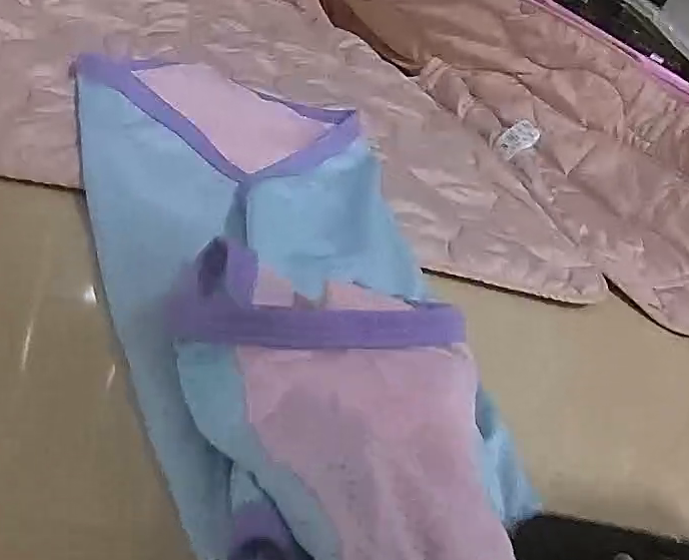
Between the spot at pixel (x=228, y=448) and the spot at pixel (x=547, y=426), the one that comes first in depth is the spot at pixel (x=228, y=448).
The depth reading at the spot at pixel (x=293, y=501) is 16 cm.
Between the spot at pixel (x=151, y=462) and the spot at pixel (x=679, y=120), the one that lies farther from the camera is the spot at pixel (x=679, y=120).
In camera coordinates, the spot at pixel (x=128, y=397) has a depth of 21 cm.
